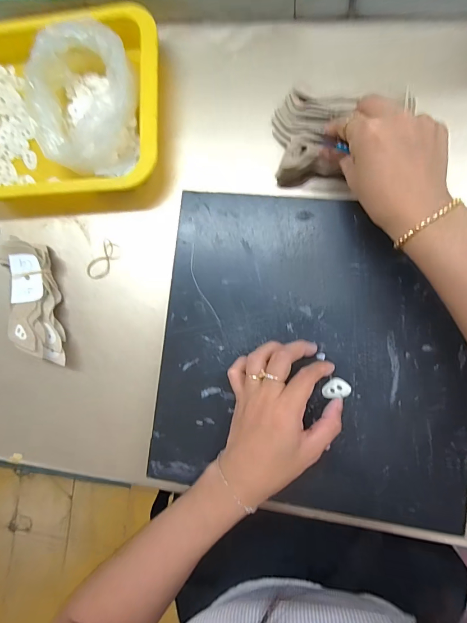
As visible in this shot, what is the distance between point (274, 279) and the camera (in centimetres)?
34.0

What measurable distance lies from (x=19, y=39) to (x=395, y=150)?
470 millimetres

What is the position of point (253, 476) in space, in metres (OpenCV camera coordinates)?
(0.017, 0.136, 0.278)

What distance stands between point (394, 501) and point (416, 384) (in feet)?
0.367

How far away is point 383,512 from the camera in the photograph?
12.57 inches

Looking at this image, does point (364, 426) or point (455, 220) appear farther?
point (364, 426)

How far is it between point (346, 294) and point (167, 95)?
1.011 feet

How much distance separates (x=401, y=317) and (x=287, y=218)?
14.7cm

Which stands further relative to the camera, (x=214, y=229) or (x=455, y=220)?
(x=214, y=229)

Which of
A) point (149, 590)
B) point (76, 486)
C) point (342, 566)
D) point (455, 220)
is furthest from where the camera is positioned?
point (76, 486)

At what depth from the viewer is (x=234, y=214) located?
34.7 centimetres

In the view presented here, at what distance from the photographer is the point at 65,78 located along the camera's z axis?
383mm

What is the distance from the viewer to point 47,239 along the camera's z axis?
1.289 ft

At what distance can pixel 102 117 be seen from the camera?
1.076 ft

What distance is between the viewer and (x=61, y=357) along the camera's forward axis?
1.214 feet

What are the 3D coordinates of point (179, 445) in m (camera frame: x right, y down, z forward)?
(-0.056, 0.137, 0.347)

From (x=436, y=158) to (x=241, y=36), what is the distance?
0.896 ft

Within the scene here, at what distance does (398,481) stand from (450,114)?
368 millimetres

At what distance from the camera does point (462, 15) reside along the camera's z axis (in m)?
0.341

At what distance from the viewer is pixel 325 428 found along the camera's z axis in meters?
0.292

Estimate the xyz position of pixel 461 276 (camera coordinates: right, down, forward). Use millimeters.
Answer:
(167, -25, 247)

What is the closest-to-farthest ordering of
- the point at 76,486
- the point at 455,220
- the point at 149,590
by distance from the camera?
the point at 455,220
the point at 149,590
the point at 76,486
